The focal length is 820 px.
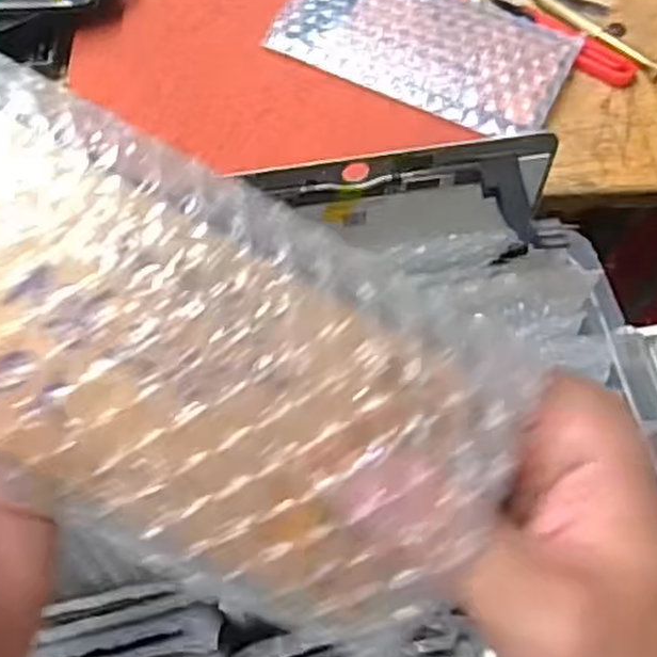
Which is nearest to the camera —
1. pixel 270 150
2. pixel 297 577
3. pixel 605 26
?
pixel 297 577

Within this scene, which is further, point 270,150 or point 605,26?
point 605,26

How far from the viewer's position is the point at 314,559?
207 mm

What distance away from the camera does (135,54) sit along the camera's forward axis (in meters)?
0.482

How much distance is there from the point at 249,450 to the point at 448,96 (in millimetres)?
324

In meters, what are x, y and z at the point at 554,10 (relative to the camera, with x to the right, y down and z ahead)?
(0.139, -0.198, 0.504)

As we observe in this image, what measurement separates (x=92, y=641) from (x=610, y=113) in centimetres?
38.5

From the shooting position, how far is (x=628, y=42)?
507 mm

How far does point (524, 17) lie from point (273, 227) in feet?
1.193

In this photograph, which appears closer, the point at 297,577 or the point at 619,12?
the point at 297,577

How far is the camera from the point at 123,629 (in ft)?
1.057

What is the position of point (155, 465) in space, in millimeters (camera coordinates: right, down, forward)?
(-42, 32, 199)

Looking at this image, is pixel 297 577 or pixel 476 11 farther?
pixel 476 11

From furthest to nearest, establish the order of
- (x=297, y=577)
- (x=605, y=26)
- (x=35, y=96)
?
(x=605, y=26) → (x=297, y=577) → (x=35, y=96)

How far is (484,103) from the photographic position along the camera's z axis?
46.3 cm

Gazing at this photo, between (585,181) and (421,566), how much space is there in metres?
0.319

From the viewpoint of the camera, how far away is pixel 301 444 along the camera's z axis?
198 millimetres

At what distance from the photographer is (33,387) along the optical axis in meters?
0.192

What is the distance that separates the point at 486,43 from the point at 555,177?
0.089 m

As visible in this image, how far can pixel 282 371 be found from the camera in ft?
0.642

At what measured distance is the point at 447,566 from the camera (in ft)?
0.680

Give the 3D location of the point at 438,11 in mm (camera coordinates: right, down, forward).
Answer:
(67, -194, 489)

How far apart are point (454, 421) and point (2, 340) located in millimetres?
109
